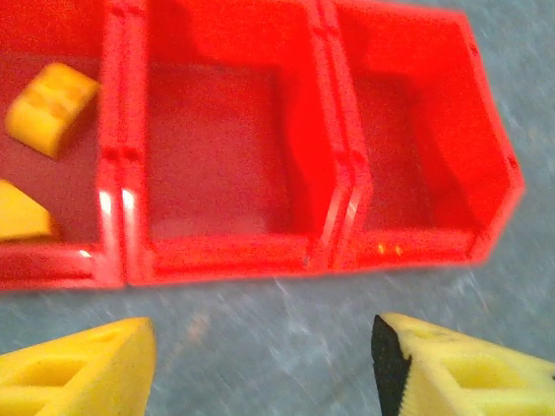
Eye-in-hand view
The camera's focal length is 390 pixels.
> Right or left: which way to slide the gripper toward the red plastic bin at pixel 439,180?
right
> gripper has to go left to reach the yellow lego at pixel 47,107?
yes
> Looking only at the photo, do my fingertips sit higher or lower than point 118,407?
higher
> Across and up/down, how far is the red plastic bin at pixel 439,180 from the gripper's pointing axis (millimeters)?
138 millimeters right; 51 millimeters down
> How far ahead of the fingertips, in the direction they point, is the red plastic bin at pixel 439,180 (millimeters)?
207 millimeters
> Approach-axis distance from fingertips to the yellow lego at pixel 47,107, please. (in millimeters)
168 millimeters
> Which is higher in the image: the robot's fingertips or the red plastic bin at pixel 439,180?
the red plastic bin at pixel 439,180
